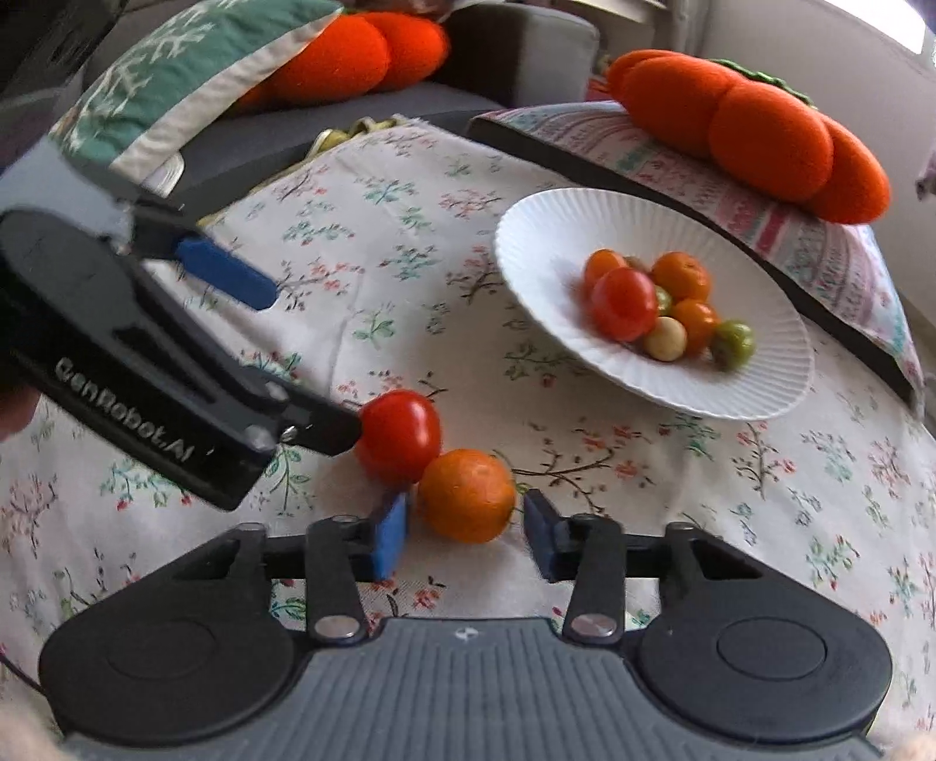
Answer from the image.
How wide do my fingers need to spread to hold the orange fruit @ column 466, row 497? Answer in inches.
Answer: About 1.2 inches across.
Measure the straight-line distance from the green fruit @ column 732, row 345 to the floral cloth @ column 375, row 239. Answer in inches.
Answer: Somewhere around 9.7 inches.
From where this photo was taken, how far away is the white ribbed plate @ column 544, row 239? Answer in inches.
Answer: The camera is 10.2 inches from the white ribbed plate @ column 544, row 239.
